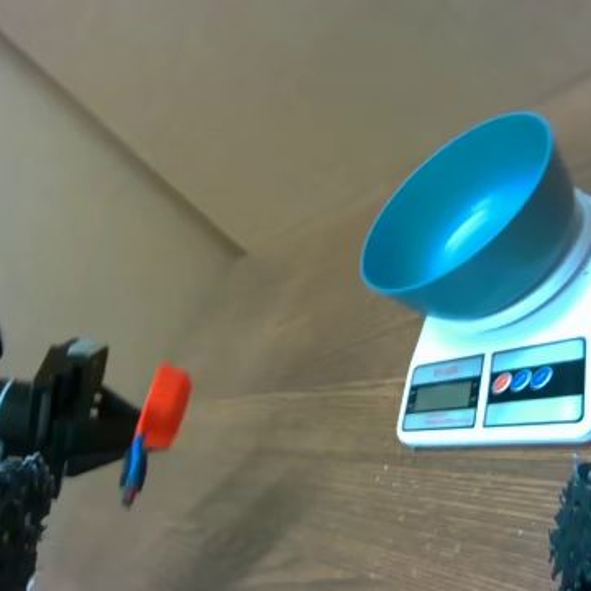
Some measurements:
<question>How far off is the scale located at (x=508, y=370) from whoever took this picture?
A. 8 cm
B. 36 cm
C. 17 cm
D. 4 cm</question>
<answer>B.</answer>
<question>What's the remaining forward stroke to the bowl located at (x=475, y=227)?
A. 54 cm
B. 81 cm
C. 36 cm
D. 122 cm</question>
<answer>C.</answer>
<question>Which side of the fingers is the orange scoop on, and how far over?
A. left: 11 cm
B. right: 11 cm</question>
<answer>A.</answer>
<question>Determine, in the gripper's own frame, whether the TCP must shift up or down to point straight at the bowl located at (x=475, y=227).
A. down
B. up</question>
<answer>A.</answer>
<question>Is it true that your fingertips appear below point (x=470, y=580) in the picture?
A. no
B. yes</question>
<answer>A.</answer>
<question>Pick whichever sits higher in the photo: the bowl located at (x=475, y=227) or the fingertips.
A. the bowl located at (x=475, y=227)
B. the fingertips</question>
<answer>A.</answer>
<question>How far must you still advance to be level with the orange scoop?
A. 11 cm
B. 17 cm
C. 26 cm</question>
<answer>C.</answer>
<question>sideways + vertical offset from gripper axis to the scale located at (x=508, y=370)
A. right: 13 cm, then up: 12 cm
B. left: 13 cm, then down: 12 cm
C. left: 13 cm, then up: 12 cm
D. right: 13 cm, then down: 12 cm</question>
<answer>D.</answer>
